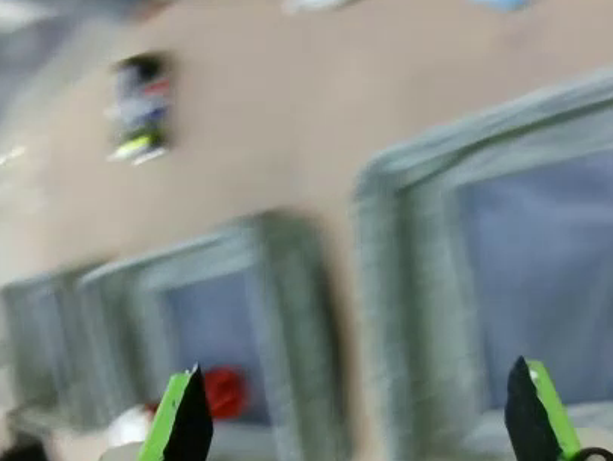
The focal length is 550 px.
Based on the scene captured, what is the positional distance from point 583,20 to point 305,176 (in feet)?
0.838

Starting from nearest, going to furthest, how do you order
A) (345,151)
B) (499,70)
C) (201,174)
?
1. (499,70)
2. (345,151)
3. (201,174)

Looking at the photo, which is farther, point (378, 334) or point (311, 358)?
point (311, 358)

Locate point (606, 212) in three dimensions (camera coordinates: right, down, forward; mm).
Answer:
(182, -11, 303)

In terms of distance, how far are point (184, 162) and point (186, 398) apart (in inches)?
18.68

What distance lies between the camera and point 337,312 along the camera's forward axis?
0.455m

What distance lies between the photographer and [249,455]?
0.536 m

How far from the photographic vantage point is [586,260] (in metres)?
0.313

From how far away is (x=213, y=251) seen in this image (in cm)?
54.0

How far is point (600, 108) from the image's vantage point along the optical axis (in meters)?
0.289

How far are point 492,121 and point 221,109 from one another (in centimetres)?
31.6

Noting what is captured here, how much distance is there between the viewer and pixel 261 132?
498 millimetres

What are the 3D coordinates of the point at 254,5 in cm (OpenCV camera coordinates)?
(-4.9, -21.2, 49.3)

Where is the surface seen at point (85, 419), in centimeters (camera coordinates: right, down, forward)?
(-27.9, 23.7, 63.4)

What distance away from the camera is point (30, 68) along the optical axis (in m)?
3.071

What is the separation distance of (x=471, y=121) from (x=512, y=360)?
16.7 centimetres

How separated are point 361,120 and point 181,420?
336 millimetres

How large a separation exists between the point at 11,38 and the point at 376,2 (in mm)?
3772

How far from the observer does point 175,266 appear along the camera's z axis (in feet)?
1.920

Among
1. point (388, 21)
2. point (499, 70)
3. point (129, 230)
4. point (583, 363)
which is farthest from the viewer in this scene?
point (129, 230)

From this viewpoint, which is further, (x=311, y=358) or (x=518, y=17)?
(x=311, y=358)

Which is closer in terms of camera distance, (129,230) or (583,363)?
(583,363)

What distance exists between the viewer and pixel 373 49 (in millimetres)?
411
